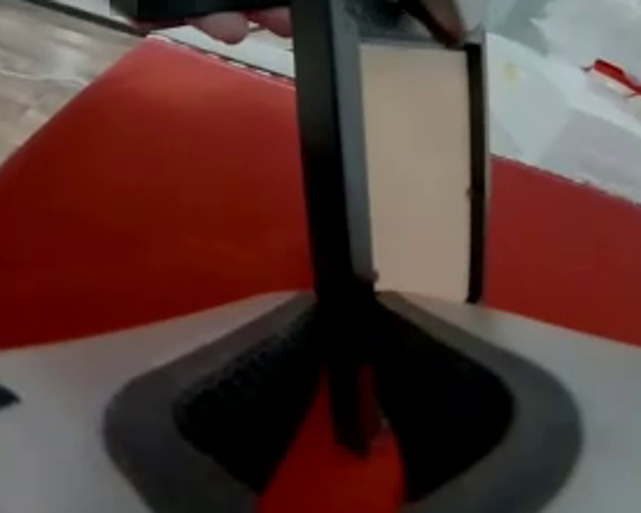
[INFO] the surface at (217, 180) depth from viewpoint: 20 cm.
[INFO] the surface at (632, 304) depth value: 26 cm.
[INFO] range to the surface at (523, 243): 27 cm.
